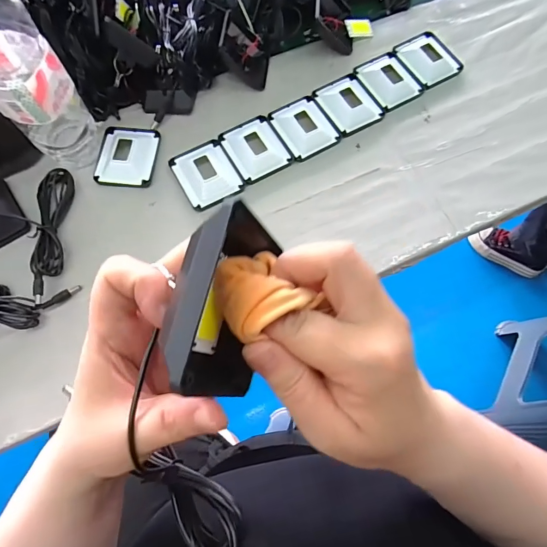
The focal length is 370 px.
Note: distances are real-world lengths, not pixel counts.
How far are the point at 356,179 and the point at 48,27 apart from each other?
0.420 metres

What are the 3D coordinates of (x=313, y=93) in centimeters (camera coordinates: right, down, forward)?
(5.2, -23.6, 48.3)

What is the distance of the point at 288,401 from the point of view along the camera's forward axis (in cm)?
15.9

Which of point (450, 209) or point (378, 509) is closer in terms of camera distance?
point (378, 509)

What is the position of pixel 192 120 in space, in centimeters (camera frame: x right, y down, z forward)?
(-10.3, -19.6, 47.2)

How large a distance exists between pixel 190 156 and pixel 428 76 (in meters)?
0.332

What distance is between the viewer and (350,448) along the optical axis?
158mm

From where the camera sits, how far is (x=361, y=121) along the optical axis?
0.465m

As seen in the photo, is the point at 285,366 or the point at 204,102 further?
the point at 204,102

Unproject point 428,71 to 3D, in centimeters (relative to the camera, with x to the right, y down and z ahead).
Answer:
(20.4, -26.7, 48.7)

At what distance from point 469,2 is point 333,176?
36.6 cm

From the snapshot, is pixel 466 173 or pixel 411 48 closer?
pixel 466 173

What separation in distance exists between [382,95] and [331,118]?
0.248 ft

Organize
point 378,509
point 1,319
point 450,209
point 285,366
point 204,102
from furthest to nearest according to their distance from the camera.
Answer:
point 204,102
point 450,209
point 1,319
point 378,509
point 285,366

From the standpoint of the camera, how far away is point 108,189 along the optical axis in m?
0.438

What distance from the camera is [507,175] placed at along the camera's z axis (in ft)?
1.476

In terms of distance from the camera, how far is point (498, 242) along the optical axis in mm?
1192

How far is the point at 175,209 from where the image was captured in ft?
1.414

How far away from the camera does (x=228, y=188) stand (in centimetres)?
43.2

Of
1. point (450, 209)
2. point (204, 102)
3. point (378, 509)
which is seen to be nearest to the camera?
point (378, 509)

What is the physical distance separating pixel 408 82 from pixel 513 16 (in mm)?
218

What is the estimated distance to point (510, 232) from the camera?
44.91 inches

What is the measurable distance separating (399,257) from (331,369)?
302 mm
